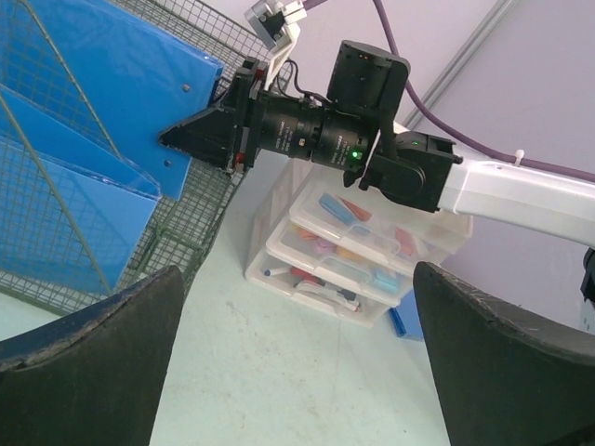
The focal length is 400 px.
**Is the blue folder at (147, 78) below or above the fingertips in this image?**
Above.

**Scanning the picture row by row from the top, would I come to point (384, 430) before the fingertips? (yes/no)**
No.

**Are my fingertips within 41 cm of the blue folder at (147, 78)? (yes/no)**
Yes.

